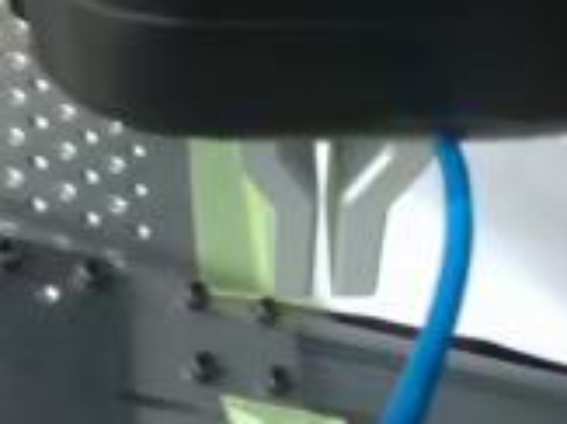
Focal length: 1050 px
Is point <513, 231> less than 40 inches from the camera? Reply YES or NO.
YES.

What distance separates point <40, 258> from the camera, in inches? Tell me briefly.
It's about 13.7 inches away.

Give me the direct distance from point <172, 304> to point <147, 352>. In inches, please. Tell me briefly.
I'd say 1.0 inches.

